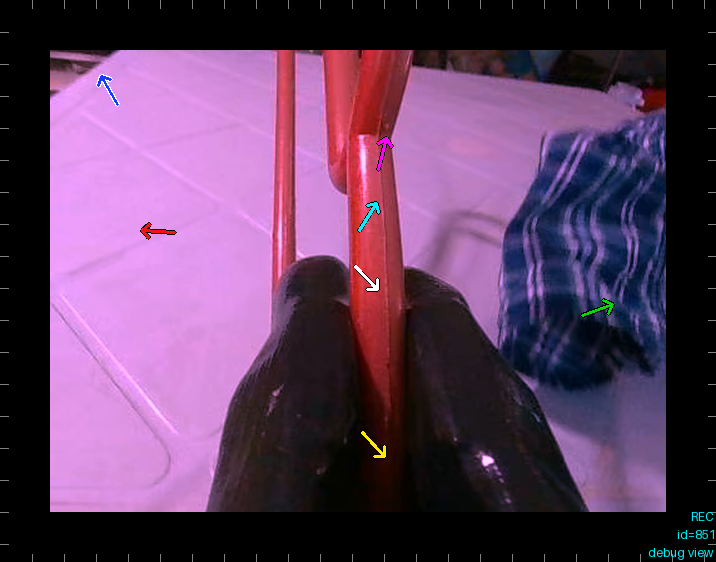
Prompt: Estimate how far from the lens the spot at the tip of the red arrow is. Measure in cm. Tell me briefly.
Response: 28.5 centimeters from the camera.

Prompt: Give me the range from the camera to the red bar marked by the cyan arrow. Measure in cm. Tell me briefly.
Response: Somewhere near 8.2 centimeters.

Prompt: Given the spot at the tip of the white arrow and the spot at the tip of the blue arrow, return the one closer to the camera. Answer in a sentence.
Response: The closer one is the spot at the tip of the white arrow.

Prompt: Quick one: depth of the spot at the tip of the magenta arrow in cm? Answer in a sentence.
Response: I'd estimate 8.8 centimeters.

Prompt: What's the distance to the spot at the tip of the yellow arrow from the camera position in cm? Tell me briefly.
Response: Roughly 6.7 centimeters.

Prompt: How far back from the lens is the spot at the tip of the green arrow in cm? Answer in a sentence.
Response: It's 20.9 centimeters away.

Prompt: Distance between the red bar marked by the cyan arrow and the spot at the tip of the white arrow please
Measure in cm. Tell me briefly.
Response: Just about 1.6 centimeters.

